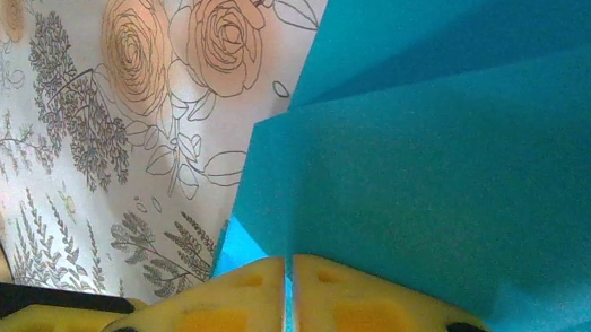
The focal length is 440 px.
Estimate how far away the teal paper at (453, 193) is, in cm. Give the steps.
Physical size ≈ 3.5 cm
Opposite edges: (429, 83), (480, 316)
Size in pixels = sqrt((480 - 429)^2 + (316 - 83)^2) = 239 px
Depth = focal length * physical size / size in pixels = 440 * 3.5 / 239 = 6.4 cm
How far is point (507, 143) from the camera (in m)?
0.06
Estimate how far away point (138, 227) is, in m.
0.14
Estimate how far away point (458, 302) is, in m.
0.07
